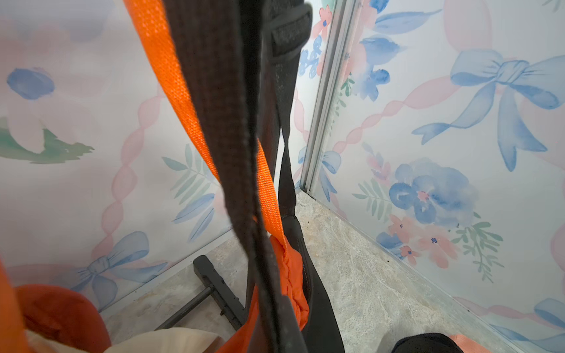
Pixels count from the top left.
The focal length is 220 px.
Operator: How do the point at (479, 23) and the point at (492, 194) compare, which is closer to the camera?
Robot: the point at (479, 23)
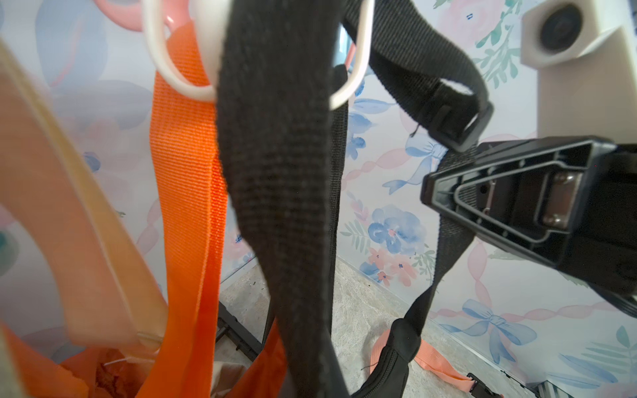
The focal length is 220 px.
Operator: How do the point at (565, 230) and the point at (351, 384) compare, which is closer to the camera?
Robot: the point at (565, 230)
